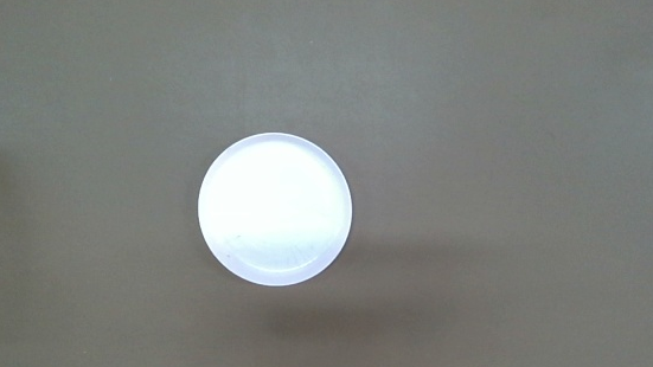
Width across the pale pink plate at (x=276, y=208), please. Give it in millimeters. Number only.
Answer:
186
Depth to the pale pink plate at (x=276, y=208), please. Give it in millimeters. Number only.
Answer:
561
